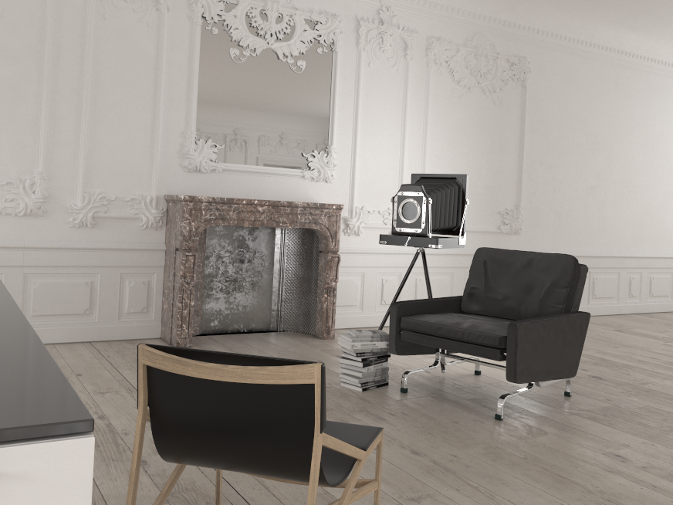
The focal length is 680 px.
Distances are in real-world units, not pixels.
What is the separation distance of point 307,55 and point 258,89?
2.05ft

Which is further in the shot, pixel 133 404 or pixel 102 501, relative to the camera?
pixel 133 404

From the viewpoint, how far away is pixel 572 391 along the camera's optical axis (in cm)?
479

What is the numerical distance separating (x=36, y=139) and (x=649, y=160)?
7624 mm

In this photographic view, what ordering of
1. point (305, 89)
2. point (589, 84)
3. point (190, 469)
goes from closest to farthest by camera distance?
point (190, 469) → point (305, 89) → point (589, 84)

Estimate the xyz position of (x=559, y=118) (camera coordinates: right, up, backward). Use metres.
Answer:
(2.73, 1.64, -8.22)

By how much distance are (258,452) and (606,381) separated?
3.94 m

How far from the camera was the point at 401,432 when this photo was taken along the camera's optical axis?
3.75 meters

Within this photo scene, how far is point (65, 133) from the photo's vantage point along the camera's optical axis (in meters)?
5.48

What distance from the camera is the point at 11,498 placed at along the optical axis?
2.83 ft

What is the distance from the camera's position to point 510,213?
7902mm

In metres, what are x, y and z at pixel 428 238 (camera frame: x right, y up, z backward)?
(0.69, 0.10, -5.07)

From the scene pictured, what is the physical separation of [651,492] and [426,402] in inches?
60.3

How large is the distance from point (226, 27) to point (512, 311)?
140 inches

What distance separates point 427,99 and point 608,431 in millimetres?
4252

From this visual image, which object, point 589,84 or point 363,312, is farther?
point 589,84

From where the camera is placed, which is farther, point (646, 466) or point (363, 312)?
point (363, 312)

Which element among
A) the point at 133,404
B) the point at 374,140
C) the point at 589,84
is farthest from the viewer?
the point at 589,84

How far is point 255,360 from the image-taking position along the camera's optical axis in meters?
1.88

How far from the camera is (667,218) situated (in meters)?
9.41

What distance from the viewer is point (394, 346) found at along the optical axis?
456 centimetres

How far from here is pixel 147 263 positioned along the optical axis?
19.3 feet

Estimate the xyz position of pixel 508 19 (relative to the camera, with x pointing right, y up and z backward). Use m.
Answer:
(1.99, 2.68, -7.68)
